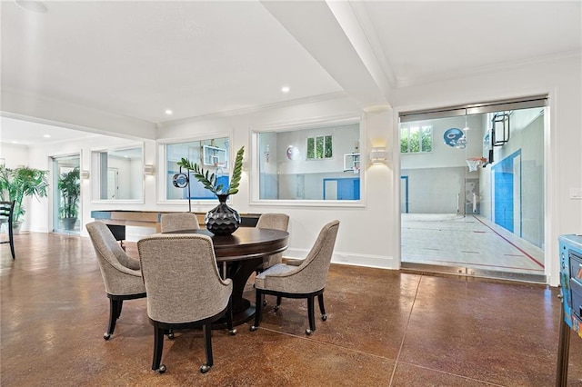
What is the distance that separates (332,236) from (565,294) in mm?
1392

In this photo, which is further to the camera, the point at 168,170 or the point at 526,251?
the point at 168,170

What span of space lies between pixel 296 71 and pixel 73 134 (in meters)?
7.01

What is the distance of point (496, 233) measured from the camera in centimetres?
414

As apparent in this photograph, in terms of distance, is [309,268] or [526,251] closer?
[309,268]

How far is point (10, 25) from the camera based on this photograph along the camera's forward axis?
273cm

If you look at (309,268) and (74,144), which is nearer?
(309,268)

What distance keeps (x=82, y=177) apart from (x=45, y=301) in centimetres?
605

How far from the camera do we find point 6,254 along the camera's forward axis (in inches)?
219

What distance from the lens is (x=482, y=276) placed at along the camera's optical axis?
402 centimetres

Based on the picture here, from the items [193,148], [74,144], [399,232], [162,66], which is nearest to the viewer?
[162,66]

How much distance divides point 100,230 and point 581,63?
5.38m

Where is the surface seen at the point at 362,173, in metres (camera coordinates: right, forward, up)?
(1.14, 4.70, 0.33)

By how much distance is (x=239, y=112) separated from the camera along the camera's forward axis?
571 cm

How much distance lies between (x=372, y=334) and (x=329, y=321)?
0.41 metres

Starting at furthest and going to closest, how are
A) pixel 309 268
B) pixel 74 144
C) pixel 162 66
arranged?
1. pixel 74 144
2. pixel 162 66
3. pixel 309 268

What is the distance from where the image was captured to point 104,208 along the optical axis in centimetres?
786

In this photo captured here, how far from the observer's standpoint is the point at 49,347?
222cm

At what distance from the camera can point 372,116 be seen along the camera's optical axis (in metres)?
4.58

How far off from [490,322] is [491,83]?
298 cm

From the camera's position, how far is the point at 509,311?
9.37 feet

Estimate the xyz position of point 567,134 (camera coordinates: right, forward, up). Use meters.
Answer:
(3.28, 3.47, 0.69)

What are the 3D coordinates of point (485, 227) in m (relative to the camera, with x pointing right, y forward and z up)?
(2.77, 4.18, -0.49)
